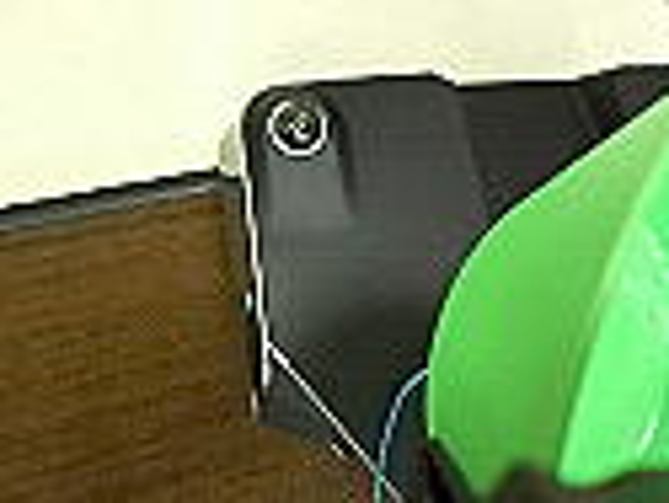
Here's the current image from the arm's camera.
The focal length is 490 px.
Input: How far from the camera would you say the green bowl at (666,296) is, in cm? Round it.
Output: 17 centimeters or so.
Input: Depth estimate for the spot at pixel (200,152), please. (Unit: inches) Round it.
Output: 29 inches.
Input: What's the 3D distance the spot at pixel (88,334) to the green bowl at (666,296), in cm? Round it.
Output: Looks like 67 centimeters.
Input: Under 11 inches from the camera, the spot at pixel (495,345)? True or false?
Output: true
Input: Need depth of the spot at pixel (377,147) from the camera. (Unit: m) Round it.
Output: About 0.47 meters.
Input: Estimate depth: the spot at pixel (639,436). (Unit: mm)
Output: The spot at pixel (639,436) sits about 176 millimeters away.
